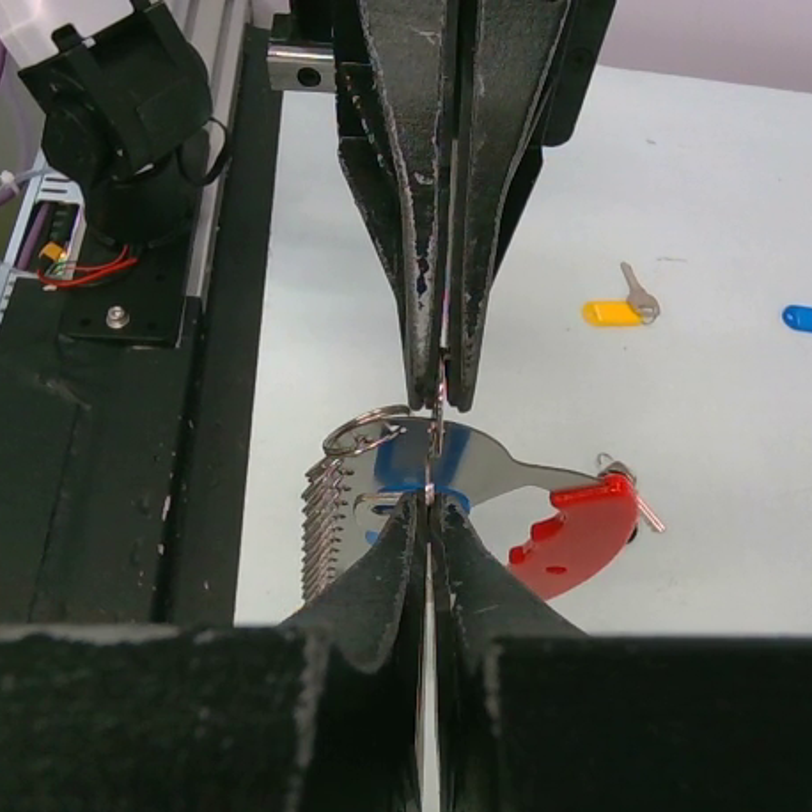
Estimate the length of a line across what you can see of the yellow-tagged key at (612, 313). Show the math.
True span ≈ 3.9 cm
Edge pixels: (584, 313), (635, 313)
Span in pixels = 635 − 584 = 51 px
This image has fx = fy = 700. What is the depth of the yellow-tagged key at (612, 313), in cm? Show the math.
Depth = focal length × true span / span in pixels = 700 × 3.9 / 51 = 53.5 cm
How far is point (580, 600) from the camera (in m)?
0.403
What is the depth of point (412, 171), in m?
0.134
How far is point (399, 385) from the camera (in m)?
0.456
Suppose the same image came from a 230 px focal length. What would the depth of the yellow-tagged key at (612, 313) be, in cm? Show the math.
Depth = focal length × true span / span in pixels = 230 × 3.9 / 51 = 17.6 cm
